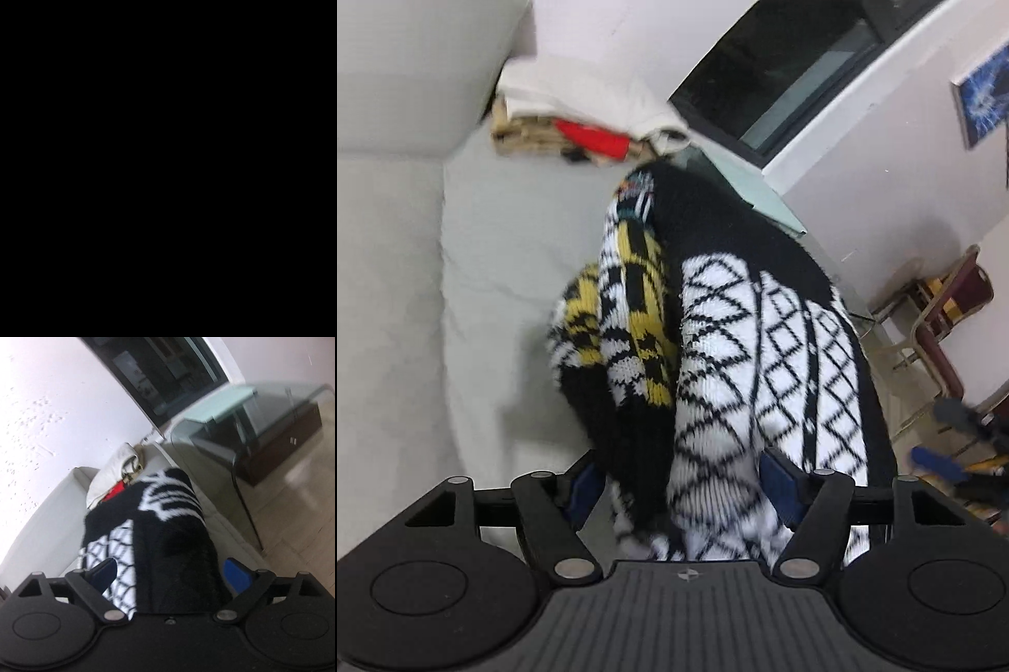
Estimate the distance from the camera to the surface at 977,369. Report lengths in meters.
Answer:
The surface at 977,369 lies at roughly 2.01m from the camera.
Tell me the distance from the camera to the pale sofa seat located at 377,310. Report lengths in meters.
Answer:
The pale sofa seat located at 377,310 sits 0.23m from the camera.
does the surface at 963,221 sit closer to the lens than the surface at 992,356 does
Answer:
yes
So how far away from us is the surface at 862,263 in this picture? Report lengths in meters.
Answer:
In camera coordinates, the surface at 862,263 has a depth of 1.60m.
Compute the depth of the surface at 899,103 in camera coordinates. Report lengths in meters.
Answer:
The range from the camera to the surface at 899,103 is 0.83m.
